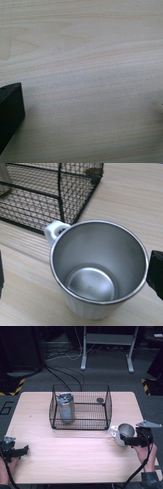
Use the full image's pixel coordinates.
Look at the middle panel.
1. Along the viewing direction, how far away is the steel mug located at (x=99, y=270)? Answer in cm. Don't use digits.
twenty-one centimetres
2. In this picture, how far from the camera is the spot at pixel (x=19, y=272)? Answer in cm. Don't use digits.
twenty-three centimetres
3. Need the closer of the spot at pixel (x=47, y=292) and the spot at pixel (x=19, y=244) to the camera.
the spot at pixel (x=47, y=292)
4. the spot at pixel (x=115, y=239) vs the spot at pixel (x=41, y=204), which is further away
the spot at pixel (x=41, y=204)
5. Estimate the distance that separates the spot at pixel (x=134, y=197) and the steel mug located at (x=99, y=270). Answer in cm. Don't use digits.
twenty-one centimetres
